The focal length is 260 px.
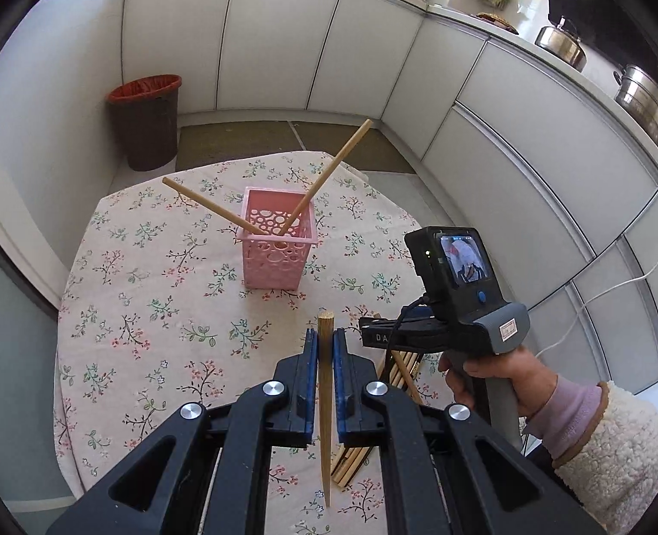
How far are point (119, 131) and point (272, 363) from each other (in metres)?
0.895

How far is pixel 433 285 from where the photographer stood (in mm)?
192

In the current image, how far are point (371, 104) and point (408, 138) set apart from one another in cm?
27.0

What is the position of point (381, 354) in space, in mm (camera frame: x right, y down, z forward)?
(65, 107, 310)

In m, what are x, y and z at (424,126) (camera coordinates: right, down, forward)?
(0.404, -0.595, 0.957)

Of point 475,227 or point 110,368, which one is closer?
point 110,368

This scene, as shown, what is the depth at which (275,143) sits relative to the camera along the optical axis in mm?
969

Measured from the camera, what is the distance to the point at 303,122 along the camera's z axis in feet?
3.697

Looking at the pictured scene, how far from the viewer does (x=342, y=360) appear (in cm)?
9.5

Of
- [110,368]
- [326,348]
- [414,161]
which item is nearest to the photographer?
[326,348]

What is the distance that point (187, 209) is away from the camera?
0.354 meters

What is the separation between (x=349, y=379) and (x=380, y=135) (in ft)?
4.624

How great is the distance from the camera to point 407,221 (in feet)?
1.554

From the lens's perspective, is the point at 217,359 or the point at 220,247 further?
the point at 220,247

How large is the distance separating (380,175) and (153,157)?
870 millimetres

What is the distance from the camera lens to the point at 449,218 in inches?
39.02

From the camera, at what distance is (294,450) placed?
8.81 inches

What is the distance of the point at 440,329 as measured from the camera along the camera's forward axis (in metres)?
0.178

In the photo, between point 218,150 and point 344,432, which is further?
point 218,150

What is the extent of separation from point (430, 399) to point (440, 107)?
1.030 m

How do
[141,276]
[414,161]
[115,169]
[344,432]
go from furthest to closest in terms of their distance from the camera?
[414,161], [115,169], [141,276], [344,432]

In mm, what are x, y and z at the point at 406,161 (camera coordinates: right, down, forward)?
(371, -506, 1161)

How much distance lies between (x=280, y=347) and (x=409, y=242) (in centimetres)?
18.0
